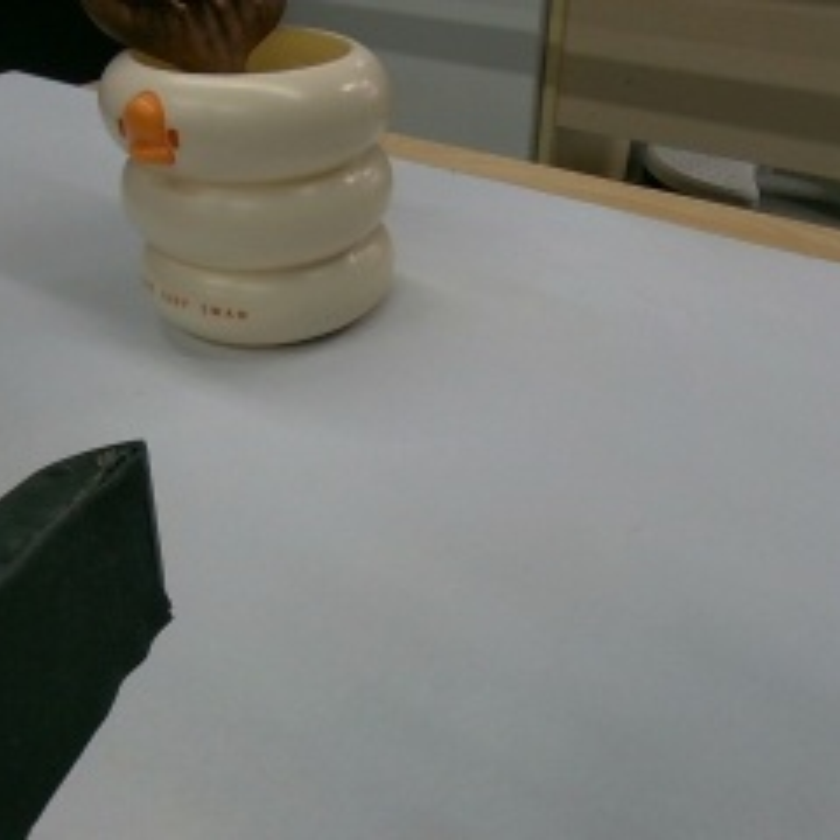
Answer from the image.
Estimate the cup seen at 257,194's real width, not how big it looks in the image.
9.5 cm
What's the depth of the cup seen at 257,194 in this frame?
25.7 cm
